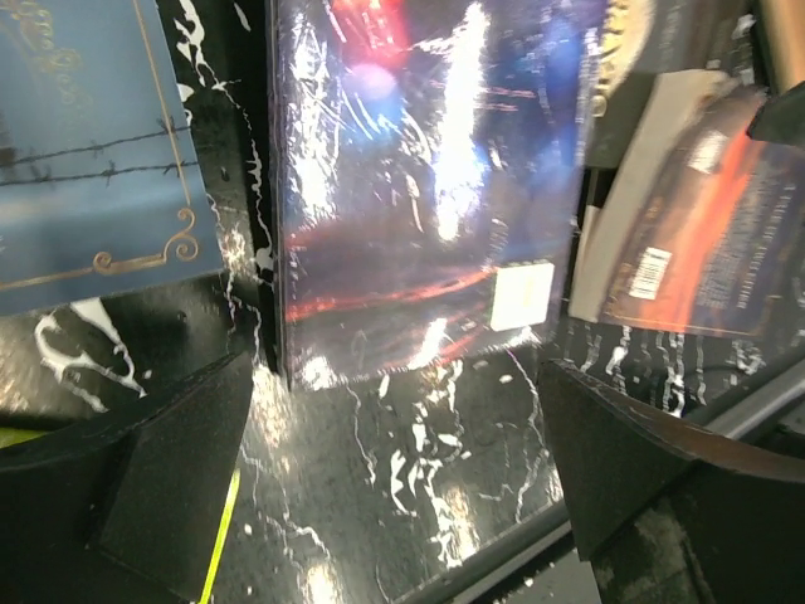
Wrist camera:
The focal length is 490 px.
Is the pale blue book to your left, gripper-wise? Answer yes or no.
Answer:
Yes.
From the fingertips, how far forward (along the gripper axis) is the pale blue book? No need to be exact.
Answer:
Around 4 cm to go.
